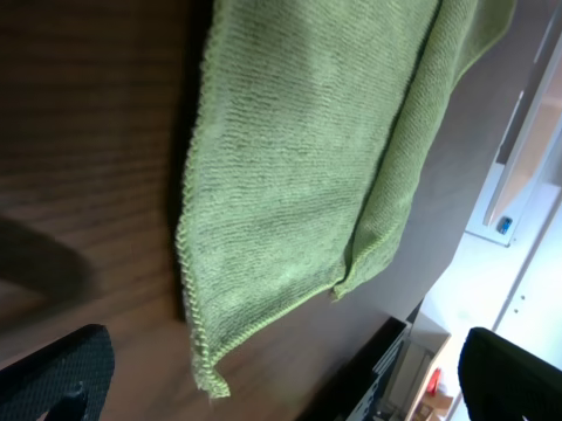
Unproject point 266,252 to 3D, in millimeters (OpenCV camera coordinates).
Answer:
(-6, 18, 166)

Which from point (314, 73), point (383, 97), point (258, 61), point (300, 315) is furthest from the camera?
point (300, 315)

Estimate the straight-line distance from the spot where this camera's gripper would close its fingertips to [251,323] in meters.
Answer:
0.083

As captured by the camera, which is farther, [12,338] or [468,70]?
[468,70]

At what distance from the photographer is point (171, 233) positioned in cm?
12.5

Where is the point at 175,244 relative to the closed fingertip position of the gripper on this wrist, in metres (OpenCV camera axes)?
(-0.035, -0.022, 0.033)

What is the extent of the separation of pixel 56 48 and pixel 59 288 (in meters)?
0.059

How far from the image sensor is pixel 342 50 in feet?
0.507

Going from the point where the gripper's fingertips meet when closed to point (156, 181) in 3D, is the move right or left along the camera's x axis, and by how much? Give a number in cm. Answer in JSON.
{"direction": "left", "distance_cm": 3.6}

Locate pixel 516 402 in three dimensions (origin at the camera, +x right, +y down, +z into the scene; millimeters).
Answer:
(46, 38, 73)

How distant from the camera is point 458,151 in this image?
1.441ft

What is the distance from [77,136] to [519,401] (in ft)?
0.357

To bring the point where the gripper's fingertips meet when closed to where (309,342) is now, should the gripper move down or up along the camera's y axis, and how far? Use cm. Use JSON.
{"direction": "down", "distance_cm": 6.5}

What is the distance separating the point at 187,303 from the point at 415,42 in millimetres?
182

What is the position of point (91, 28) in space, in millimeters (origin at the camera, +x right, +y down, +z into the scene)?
(-41, -39, 81)

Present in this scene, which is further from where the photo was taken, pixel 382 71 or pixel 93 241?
pixel 382 71

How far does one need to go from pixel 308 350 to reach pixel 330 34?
225 mm

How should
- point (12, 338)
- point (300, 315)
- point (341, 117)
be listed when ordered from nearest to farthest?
point (12, 338), point (341, 117), point (300, 315)

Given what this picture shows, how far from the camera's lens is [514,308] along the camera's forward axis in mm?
3266

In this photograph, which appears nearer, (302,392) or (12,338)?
(12,338)

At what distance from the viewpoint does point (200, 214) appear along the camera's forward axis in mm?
123

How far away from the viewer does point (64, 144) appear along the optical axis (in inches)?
3.39

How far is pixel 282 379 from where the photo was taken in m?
0.268

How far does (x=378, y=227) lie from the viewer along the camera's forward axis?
0.241 metres

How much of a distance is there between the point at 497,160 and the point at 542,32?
0.427 m

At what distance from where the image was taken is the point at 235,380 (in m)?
0.207

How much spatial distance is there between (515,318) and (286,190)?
384.1cm
